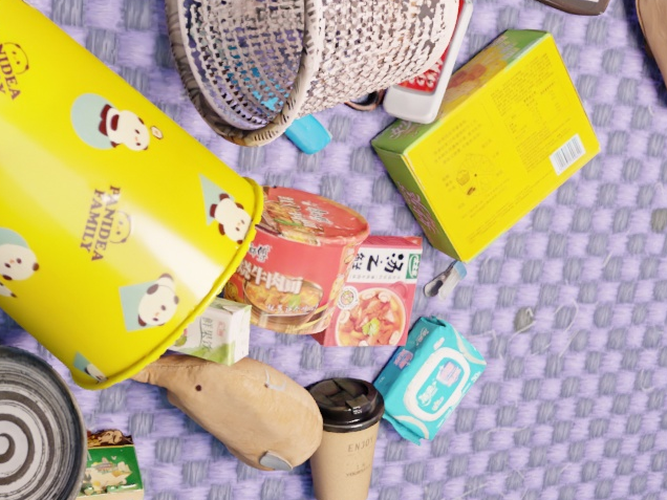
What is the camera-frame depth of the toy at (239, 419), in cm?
94.1
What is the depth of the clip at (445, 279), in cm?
108.6
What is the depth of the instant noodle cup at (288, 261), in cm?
93.2
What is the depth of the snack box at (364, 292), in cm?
102.9
